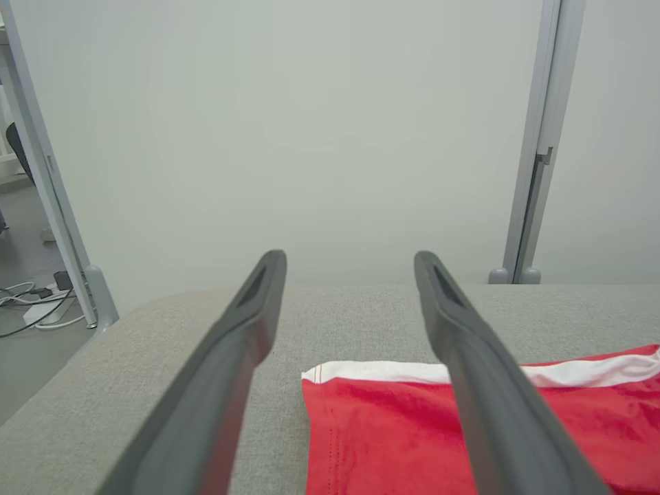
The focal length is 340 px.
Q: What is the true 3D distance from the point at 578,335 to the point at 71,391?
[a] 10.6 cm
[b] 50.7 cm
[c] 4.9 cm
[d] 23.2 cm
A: [b]
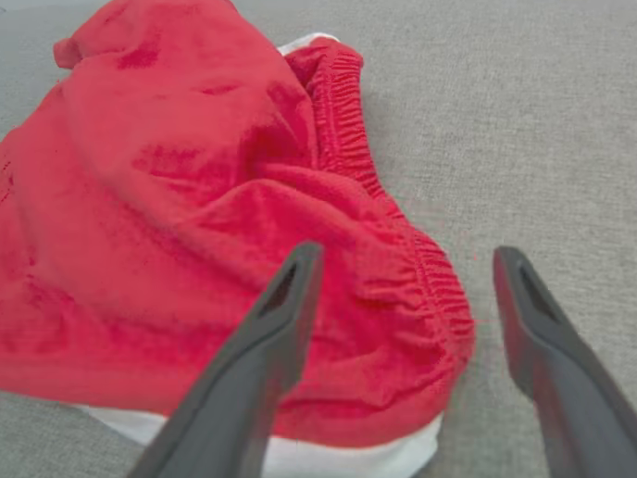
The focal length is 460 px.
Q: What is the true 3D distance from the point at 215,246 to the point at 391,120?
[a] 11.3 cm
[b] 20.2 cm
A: [a]
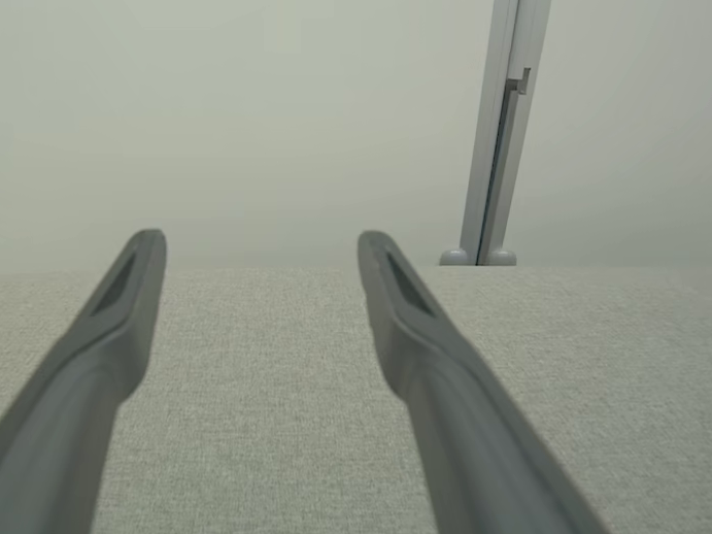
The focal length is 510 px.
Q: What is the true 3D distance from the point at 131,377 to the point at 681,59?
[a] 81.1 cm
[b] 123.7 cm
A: [a]
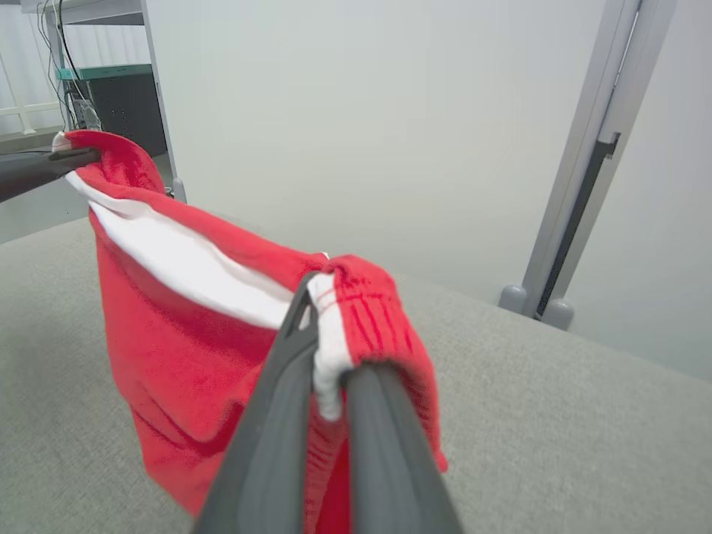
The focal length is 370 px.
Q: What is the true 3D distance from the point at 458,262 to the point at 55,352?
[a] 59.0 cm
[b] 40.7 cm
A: [a]
